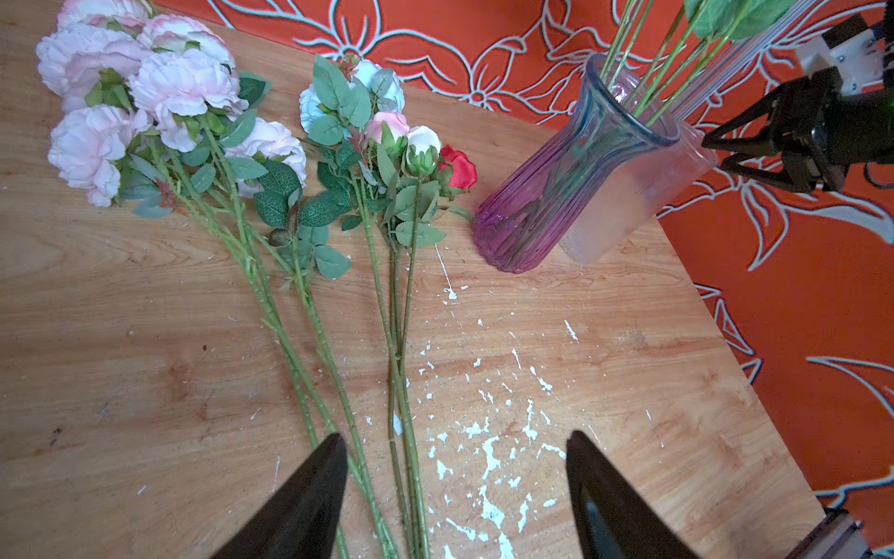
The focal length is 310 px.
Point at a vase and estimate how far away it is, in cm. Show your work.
Location: (526, 216)
Endpoints: (475, 243), (624, 107)
Span in pixels = sqrt((624 - 475)^2 + (243 - 107)^2) = 202 px
Real span ≈ 20.8 cm
Distance from the camera = focal length * real span / span in pixels = 310 * 20.8 / 202 = 31.9 cm
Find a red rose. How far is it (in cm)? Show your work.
Location: (463, 177)
Endpoints: (441, 150), (471, 186)
Span in pixels = sqrt((471 - 441)^2 + (186 - 150)^2) = 47 px
Real span ≈ 5.9 cm
Distance from the camera = focal length * real span / span in pixels = 310 * 5.9 / 47 = 38.9 cm
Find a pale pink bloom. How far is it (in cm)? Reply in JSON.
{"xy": [107, 53], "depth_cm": 23.8}
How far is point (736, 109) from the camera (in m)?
0.63
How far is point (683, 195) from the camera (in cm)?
71.5
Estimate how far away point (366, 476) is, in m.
0.23
